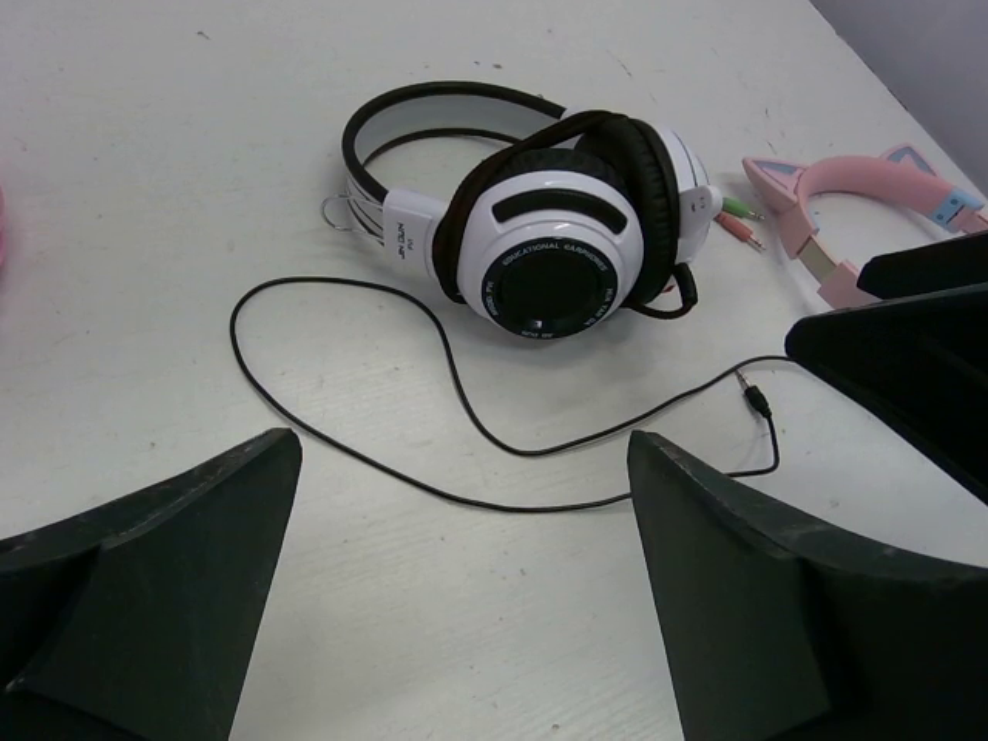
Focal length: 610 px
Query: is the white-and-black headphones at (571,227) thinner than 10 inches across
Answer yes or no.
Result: Yes
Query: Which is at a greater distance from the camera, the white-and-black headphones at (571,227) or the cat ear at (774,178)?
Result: The cat ear
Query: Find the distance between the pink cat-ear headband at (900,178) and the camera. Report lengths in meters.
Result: About 0.462 meters
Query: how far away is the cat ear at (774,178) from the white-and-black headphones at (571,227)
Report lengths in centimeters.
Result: About 23.6 centimeters
